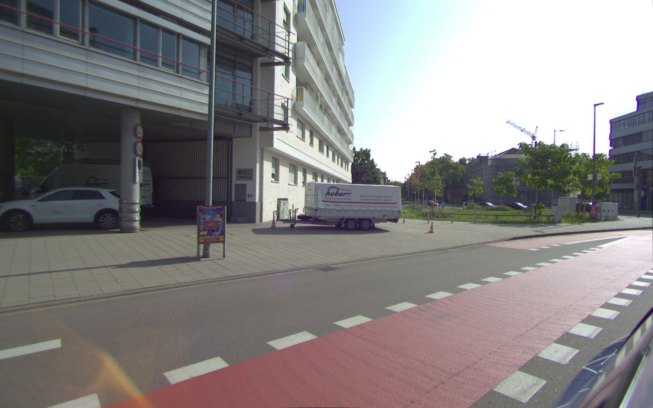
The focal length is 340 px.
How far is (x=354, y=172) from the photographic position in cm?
6747

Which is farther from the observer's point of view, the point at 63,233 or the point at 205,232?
the point at 63,233

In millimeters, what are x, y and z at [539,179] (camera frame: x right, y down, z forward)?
(15924, -1452, 24781)

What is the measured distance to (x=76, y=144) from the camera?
68.3 ft

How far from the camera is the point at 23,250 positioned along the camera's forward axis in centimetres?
826

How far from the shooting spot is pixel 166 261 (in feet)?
25.5

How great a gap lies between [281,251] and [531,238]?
37.6ft

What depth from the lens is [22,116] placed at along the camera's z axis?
13778 millimetres

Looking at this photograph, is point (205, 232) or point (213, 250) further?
point (213, 250)

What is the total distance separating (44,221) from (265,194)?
30.5 feet

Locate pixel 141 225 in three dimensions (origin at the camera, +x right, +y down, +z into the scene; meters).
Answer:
(-7.56, 1.04, 14.16)

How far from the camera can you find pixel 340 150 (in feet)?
135

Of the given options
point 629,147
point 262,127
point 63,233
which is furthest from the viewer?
point 629,147

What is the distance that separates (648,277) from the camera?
275 inches

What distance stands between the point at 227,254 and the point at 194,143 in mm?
11578

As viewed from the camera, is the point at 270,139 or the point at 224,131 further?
the point at 270,139

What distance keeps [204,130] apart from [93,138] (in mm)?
6612

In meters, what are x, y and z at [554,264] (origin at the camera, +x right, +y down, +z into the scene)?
(5.76, 1.54, 8.36)

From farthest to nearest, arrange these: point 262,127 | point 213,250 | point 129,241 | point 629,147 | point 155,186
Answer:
point 629,147 → point 155,186 → point 262,127 → point 129,241 → point 213,250

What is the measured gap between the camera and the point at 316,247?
34.5 feet

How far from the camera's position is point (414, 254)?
10.0m

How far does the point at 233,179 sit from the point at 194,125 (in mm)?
3532

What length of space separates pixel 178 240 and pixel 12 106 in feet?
27.1
